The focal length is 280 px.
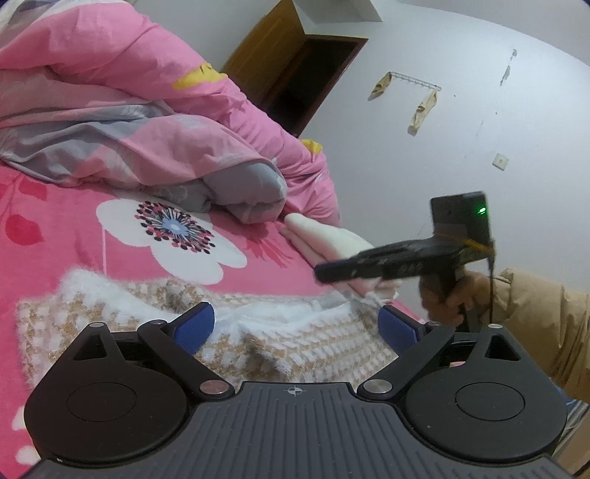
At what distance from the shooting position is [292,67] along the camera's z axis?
2.44 metres

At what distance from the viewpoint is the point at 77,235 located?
22.3 centimetres

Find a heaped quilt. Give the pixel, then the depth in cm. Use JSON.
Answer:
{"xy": [148, 122], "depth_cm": 34.4}

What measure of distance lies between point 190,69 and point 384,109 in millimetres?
1696

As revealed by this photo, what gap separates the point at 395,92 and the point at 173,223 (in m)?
1.90

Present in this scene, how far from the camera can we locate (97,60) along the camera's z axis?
0.23 m

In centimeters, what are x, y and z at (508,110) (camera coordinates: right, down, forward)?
(133.7, -83.2, 120.2)

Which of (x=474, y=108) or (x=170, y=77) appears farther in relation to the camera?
(x=474, y=108)

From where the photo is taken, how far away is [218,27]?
5.999 ft

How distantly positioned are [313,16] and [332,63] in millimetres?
842

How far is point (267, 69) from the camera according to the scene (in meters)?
2.25

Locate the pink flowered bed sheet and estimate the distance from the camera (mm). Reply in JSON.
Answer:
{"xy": [66, 236], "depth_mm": 209}

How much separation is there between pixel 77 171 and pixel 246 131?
377 mm

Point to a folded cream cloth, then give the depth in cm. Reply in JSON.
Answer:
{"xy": [332, 243], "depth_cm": 61.3}

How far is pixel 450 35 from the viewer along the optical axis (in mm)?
1463

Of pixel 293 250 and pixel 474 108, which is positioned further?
pixel 474 108

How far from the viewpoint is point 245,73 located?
2.06 metres

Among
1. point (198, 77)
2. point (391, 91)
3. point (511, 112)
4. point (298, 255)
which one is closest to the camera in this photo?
point (198, 77)

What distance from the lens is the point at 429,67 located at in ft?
5.09

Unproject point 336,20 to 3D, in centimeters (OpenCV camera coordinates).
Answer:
(42.5, -232.6, 217.6)
